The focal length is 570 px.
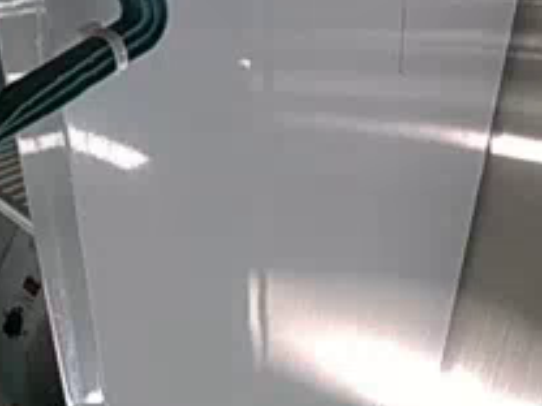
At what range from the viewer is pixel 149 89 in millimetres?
267

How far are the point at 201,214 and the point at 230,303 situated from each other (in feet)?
0.271

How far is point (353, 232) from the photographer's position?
0.515 meters

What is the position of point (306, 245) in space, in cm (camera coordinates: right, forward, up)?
(2.5, 45.2, -3.3)

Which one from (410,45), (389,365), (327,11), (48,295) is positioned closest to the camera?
(48,295)

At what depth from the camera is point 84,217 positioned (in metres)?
0.259

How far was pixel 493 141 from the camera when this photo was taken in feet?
2.522

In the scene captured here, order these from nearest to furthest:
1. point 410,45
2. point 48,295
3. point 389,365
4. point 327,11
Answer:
point 48,295, point 327,11, point 410,45, point 389,365

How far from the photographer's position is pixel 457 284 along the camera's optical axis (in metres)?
0.862

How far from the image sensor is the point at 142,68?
259mm

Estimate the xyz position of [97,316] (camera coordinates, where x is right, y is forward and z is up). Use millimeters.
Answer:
(-91, 289, -60)

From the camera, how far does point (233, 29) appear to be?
304mm

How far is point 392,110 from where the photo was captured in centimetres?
50.6

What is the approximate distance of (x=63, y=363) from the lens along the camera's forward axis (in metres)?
0.297

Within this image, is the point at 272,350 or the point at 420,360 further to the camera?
the point at 420,360

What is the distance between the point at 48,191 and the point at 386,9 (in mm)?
307

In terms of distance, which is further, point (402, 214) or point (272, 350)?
point (402, 214)

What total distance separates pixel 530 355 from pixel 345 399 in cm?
32.2

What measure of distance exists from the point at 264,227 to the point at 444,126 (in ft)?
1.017

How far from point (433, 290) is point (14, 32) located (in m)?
0.674

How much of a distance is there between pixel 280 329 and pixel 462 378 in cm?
53.6

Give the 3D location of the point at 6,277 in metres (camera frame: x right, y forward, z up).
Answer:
(-0.407, 0.822, -0.117)
